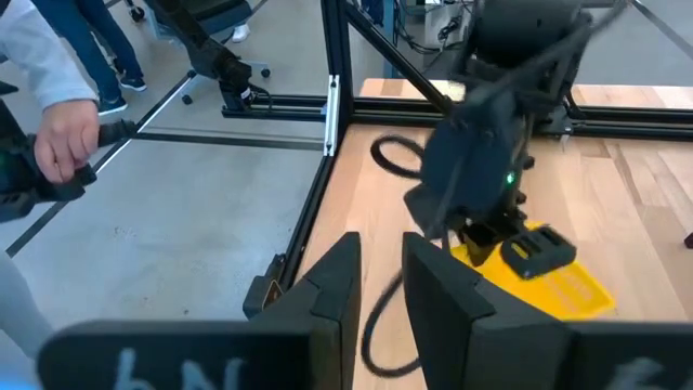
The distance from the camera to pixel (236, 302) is 49.9 in.
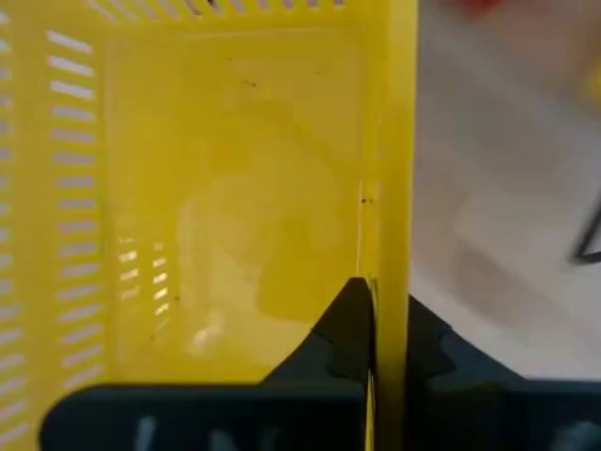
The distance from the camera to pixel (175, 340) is 8.4 in.
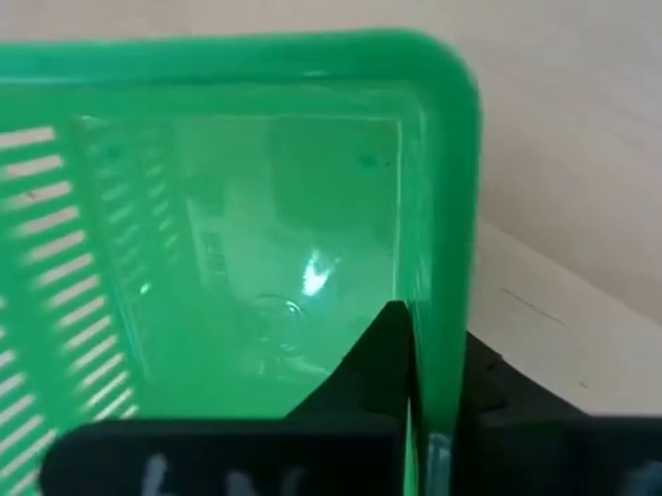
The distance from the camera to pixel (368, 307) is 6.7 in.
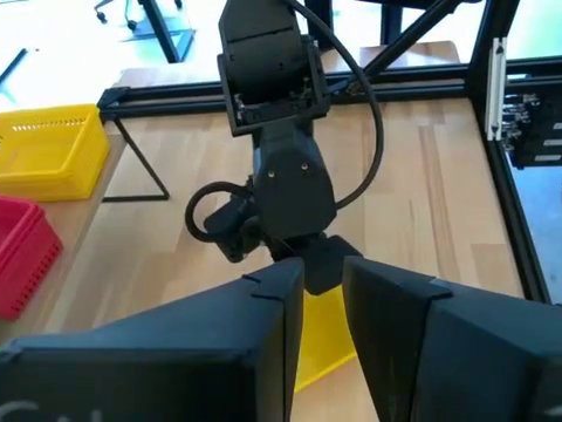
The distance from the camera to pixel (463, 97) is 27.9 in.
